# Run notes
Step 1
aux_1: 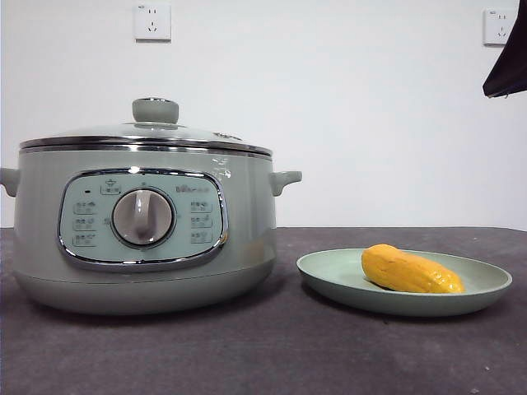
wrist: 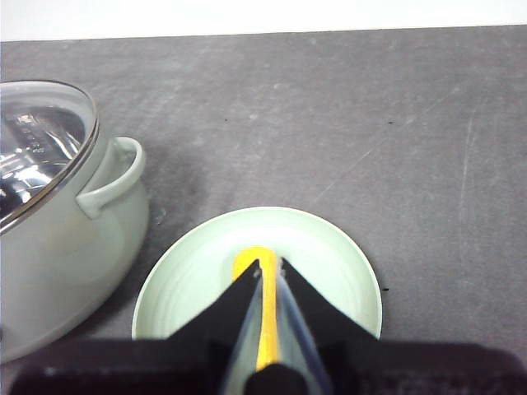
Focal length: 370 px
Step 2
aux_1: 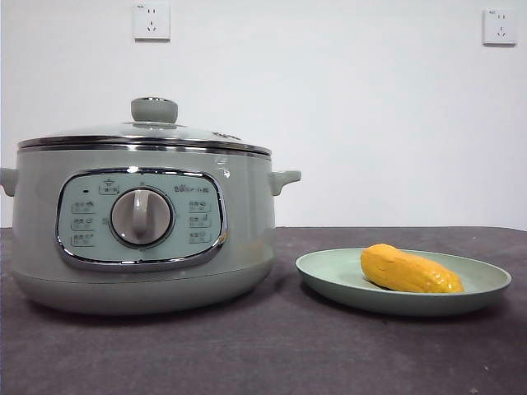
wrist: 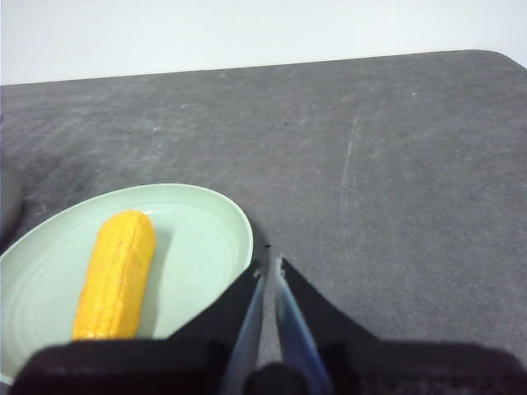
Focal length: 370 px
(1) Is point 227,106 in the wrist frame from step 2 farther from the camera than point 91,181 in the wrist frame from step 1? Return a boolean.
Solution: True
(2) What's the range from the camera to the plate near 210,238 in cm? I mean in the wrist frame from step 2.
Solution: Approximately 32.0 centimetres.
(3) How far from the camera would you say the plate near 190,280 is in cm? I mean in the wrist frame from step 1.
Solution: Approximately 34.8 centimetres.
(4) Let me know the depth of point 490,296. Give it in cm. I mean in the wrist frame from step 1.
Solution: Approximately 30.8 centimetres.
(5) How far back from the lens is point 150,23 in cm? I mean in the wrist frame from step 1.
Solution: Approximately 78.6 centimetres.
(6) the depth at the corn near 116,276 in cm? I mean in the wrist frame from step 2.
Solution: Approximately 24.7 centimetres.
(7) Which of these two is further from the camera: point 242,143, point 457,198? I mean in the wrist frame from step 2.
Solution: Point 242,143.
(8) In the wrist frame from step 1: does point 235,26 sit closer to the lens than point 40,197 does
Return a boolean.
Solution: False
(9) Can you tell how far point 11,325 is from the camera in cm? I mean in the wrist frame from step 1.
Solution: Approximately 26.8 centimetres.
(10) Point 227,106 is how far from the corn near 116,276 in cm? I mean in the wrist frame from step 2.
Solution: Approximately 39.9 centimetres.
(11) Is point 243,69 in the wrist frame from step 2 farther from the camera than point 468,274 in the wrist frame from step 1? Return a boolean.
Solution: True
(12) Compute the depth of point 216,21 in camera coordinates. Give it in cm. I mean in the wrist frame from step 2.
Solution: Approximately 72.5 centimetres.
